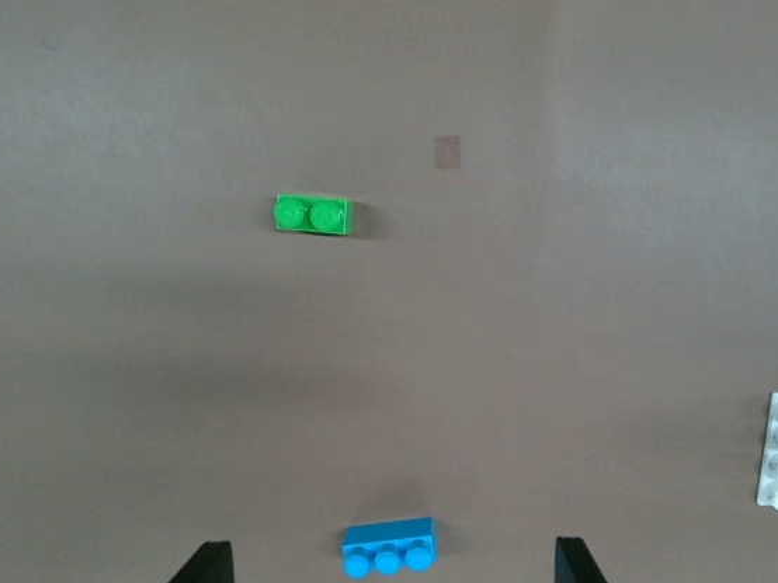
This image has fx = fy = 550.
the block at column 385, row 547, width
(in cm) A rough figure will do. 5 centimeters
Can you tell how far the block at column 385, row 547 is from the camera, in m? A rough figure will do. 0.56 meters
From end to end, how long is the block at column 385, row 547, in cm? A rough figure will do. 9 centimeters
